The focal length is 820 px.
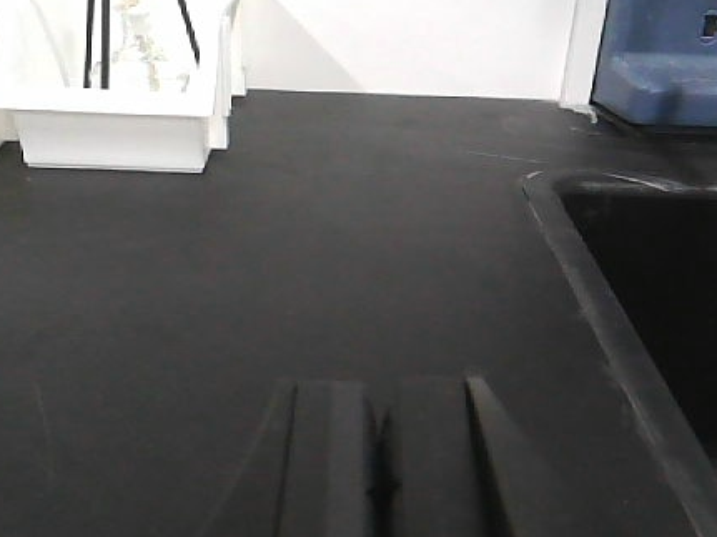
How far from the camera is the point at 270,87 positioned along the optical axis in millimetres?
806

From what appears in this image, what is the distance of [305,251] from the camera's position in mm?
521

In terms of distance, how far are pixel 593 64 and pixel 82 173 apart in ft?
1.577

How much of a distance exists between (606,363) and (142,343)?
9.40 inches

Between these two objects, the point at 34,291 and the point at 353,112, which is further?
the point at 353,112

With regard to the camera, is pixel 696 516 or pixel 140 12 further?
pixel 140 12

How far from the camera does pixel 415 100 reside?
31.29 inches

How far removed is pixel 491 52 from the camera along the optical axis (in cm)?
79.4

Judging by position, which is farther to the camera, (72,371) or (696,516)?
(72,371)

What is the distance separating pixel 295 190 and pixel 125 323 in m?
0.195

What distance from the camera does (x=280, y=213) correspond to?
1.856 feet

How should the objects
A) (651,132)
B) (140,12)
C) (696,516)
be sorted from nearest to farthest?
(696,516)
(140,12)
(651,132)

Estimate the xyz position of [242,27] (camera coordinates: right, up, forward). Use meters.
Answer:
(-0.110, 0.229, 0.774)

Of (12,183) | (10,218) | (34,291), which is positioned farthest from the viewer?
(12,183)

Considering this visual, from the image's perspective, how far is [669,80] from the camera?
71.2 centimetres

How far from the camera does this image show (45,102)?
56.8cm

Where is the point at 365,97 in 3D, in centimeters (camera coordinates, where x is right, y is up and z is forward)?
(0.6, 16.8, 79.8)

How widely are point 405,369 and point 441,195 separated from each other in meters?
0.219

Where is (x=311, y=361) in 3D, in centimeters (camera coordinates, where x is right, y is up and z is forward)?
(-2.3, -4.7, 42.0)

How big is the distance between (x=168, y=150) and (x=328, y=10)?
0.836 feet

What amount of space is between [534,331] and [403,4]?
1.411 feet

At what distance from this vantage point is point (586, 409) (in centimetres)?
39.6

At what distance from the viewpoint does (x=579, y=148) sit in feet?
2.288
